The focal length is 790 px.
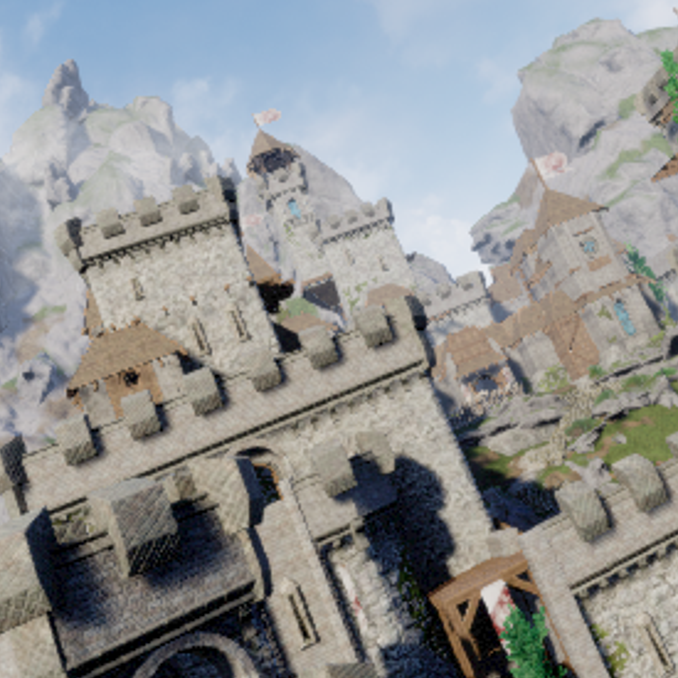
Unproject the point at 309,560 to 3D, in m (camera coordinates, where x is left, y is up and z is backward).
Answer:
(1.02, -9.20, -34.55)

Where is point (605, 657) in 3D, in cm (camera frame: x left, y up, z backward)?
(-1119, -1308, -3278)

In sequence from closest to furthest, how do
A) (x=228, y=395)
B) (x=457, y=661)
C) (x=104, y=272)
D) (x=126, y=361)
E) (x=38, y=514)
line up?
(x=38, y=514) → (x=457, y=661) → (x=228, y=395) → (x=126, y=361) → (x=104, y=272)

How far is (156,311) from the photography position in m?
53.6

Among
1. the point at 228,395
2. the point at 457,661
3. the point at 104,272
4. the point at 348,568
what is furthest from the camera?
the point at 104,272

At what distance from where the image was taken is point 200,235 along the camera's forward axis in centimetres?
5505

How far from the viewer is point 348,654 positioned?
33663mm

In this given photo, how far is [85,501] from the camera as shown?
127 ft

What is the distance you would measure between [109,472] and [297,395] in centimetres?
922

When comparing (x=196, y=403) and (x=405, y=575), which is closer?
(x=405, y=575)

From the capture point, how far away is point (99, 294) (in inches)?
2111

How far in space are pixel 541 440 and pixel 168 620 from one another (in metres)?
58.3

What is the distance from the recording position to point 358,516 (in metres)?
34.9

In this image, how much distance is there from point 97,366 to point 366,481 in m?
21.9

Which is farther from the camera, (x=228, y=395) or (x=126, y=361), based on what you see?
(x=126, y=361)

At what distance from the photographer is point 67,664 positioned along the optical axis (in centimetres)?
1856

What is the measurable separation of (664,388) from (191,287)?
42.9 metres

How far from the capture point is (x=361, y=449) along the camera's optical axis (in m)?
38.3

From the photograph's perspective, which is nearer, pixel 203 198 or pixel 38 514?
pixel 38 514

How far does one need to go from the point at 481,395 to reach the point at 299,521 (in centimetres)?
4589

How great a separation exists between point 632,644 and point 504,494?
98.7ft

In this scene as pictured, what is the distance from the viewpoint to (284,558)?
34.9 m

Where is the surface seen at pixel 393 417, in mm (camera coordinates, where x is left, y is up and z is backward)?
(-2969, -3875, -40655)
